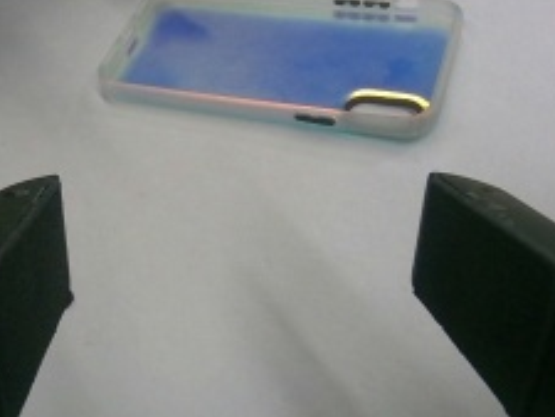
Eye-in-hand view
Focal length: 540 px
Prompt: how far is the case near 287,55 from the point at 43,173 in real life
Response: 11.8 cm

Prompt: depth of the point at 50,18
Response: 28.1 cm

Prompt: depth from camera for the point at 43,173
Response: 21.8 cm

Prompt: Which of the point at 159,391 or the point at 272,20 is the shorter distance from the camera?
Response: The point at 159,391

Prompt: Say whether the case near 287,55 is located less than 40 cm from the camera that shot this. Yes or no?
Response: Yes

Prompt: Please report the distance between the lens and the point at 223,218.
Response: 19.4 cm

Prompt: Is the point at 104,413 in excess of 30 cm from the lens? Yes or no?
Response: No

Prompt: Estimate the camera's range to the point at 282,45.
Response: 24.4 cm

